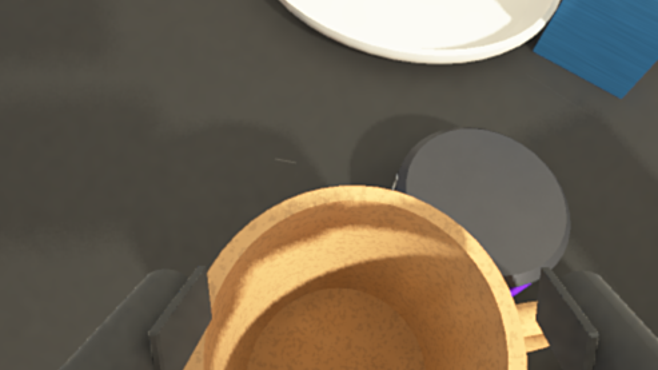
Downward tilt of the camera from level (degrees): 61
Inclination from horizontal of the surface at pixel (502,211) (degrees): 0
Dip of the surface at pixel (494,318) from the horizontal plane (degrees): 89
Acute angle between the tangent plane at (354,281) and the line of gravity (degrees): 3
